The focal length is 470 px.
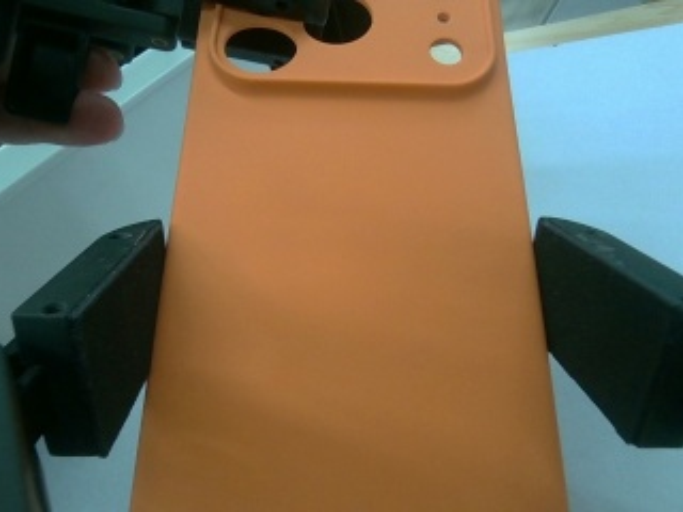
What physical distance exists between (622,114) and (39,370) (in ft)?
0.908

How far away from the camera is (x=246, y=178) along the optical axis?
0.294ft

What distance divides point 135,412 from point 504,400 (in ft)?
0.588

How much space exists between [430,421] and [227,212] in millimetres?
51

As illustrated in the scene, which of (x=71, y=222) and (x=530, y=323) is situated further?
(x=71, y=222)

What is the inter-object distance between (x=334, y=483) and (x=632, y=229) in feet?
0.559

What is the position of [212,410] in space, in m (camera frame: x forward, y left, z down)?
(0.072, 0.021, 0.025)

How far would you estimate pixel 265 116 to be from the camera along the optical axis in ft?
0.313

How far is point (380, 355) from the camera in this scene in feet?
0.251

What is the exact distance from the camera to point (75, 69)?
12.0 cm

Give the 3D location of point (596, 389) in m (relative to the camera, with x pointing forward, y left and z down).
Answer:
(0.074, -0.040, 0.021)

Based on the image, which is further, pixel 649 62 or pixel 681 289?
pixel 649 62

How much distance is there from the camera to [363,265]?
0.082m

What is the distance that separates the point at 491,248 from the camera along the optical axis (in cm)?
8.5

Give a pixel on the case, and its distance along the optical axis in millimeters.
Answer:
[348,297], 80 millimeters

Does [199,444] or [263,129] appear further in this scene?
[263,129]

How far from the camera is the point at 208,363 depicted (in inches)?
2.95

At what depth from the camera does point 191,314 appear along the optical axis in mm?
78
